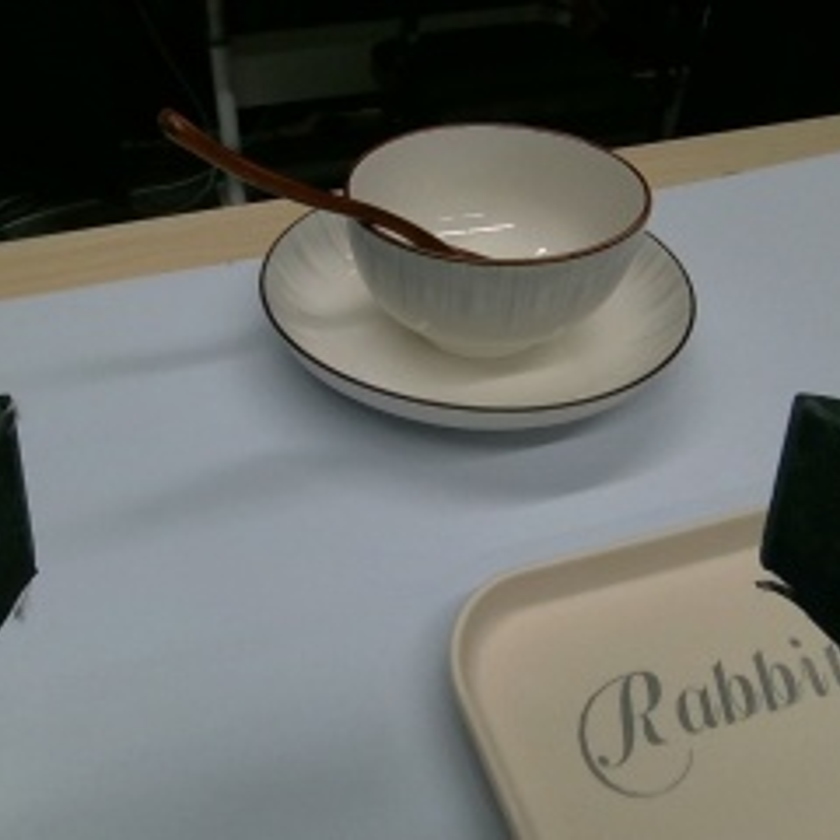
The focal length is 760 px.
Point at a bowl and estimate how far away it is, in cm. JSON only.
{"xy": [530, 197], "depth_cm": 32.9}
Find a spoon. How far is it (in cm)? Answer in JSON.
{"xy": [274, 180], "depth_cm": 24.2}
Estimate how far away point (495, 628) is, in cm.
22.8
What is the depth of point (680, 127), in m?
1.46
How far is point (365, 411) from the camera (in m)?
0.31
